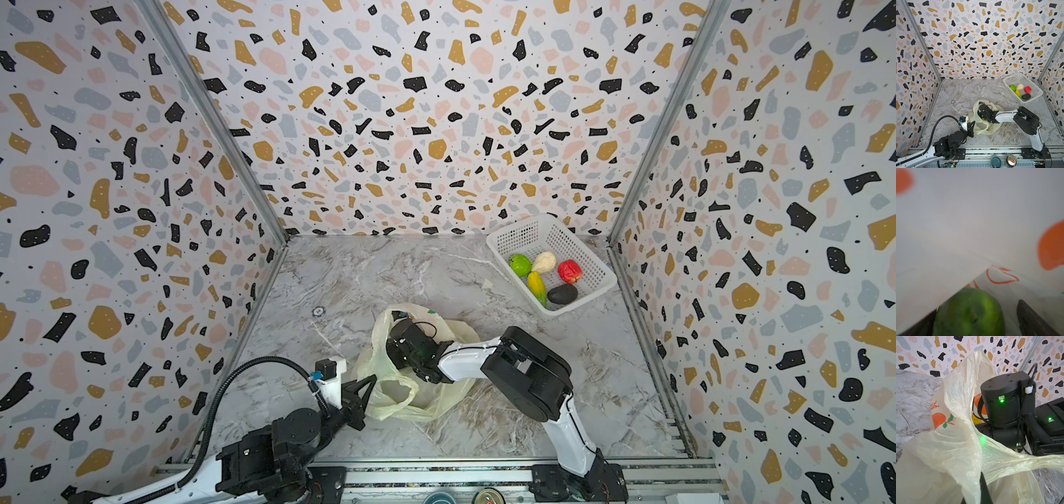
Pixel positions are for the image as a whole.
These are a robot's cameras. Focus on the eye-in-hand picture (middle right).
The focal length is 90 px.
The dark green fruit at column 969, row 313 is located 2.2cm from the end effector's fingertips.
